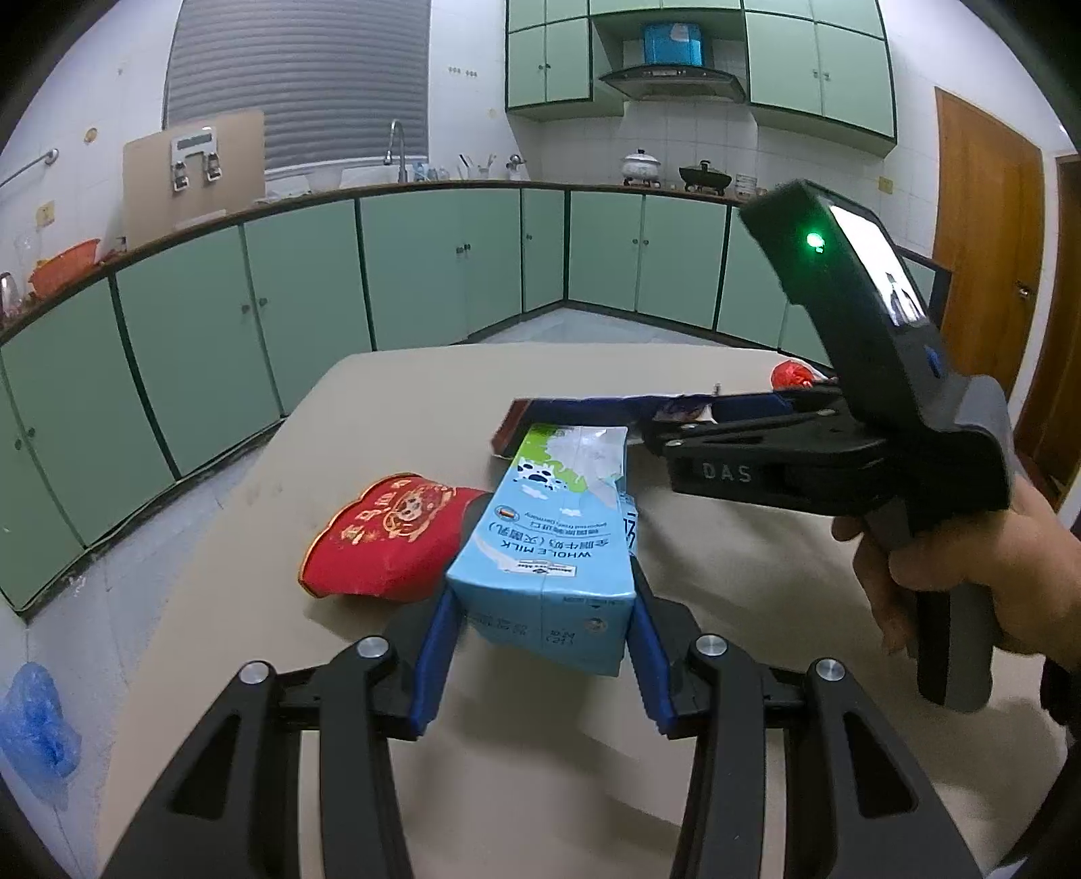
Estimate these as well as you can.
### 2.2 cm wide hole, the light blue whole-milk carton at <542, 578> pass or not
No

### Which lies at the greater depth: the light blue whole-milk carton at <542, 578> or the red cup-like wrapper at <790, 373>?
The red cup-like wrapper

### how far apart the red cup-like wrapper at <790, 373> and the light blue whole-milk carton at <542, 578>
31.2 cm

